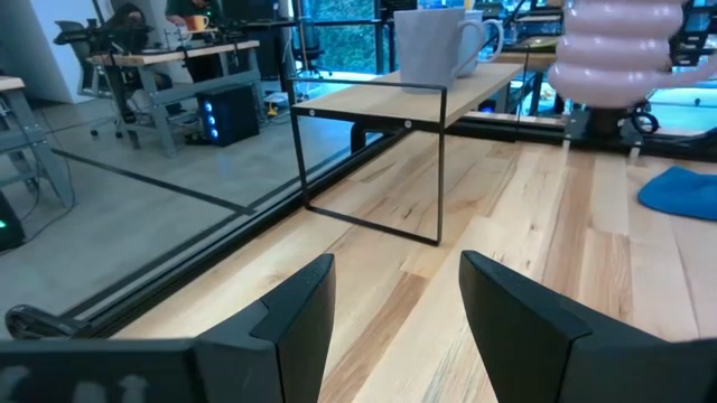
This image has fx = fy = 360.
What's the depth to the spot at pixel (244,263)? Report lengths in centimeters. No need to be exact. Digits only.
42

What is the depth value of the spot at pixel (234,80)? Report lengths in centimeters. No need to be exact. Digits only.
348

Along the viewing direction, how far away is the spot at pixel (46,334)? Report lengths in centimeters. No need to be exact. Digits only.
31

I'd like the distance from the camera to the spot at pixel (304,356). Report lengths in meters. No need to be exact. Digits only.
0.07

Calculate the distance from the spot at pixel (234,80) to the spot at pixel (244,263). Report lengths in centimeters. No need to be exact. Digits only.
350

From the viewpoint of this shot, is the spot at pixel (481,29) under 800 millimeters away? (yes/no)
yes

